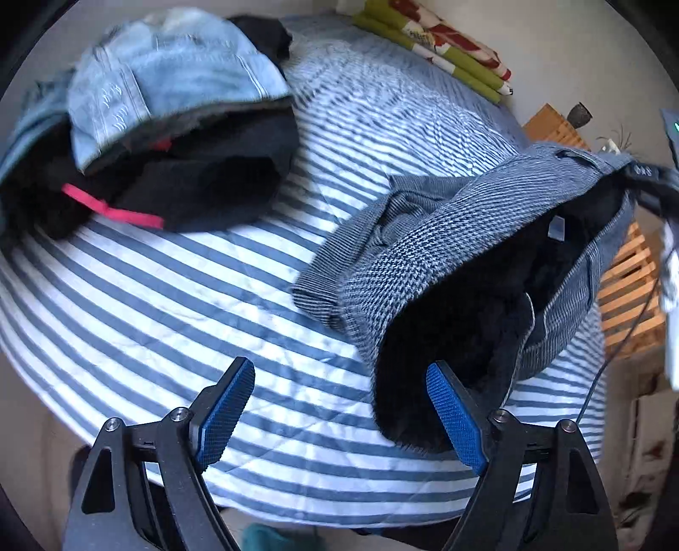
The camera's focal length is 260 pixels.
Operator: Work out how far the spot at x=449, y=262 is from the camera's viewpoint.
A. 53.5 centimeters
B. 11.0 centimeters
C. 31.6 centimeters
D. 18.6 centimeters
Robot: B
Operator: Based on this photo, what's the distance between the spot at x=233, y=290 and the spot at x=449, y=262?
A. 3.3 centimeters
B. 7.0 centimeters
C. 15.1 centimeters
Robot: C
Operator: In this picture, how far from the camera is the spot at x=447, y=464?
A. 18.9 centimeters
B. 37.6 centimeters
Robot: A
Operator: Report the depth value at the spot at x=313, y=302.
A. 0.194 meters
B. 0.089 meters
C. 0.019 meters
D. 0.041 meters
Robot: A
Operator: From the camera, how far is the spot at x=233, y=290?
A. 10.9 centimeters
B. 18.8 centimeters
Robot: B
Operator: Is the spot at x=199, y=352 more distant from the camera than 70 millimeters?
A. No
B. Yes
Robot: B
